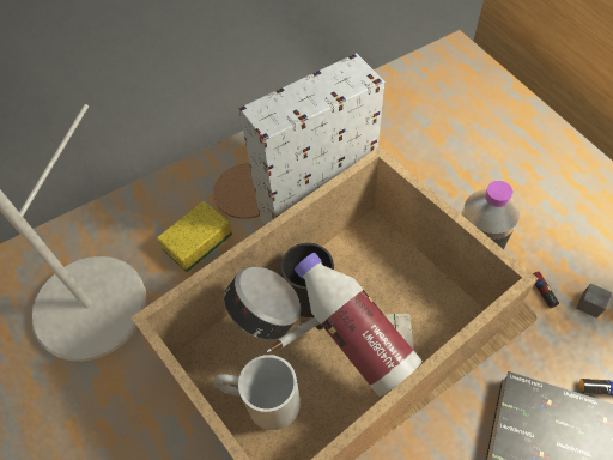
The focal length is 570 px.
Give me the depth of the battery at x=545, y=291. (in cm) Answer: Approximately 75.3 cm.
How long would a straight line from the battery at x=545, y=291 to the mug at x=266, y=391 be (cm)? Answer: Approximately 38.7 cm.
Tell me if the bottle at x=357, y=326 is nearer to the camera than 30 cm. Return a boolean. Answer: False
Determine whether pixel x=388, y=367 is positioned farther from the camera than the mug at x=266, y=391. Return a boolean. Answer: False
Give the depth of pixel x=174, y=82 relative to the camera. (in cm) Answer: Approximately 194.6 cm.
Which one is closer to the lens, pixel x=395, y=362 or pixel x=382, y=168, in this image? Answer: Pixel x=395, y=362.
